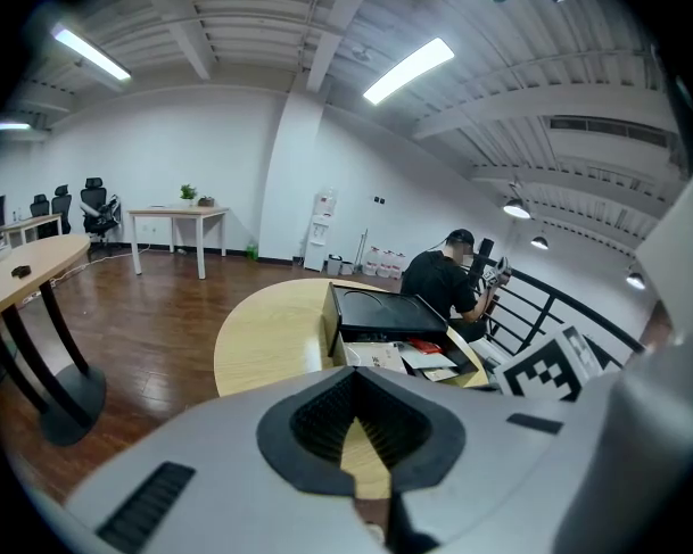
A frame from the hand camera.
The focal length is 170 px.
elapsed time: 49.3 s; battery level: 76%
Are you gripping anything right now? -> No, there doesn't appear to be anything held in my gripper.
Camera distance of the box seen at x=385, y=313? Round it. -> approx. 0.3 m
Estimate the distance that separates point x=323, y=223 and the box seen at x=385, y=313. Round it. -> approx. 2.3 m
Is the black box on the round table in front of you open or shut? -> Open
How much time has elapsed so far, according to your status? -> 49.3 s
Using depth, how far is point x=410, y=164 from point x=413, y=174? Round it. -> approx. 0.2 m
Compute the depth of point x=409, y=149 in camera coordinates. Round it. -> approx. 2.6 m
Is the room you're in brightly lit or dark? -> Brightly lit
